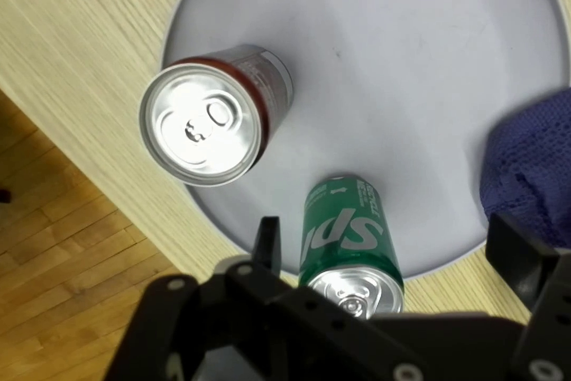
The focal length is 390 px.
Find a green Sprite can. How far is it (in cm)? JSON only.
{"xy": [349, 269], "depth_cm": 18.9}
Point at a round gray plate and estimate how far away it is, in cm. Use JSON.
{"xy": [415, 70], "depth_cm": 25.2}
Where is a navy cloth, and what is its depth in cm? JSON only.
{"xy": [565, 167], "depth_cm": 24.6}
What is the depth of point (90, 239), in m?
1.202
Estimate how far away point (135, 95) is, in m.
0.269
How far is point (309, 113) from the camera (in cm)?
26.6
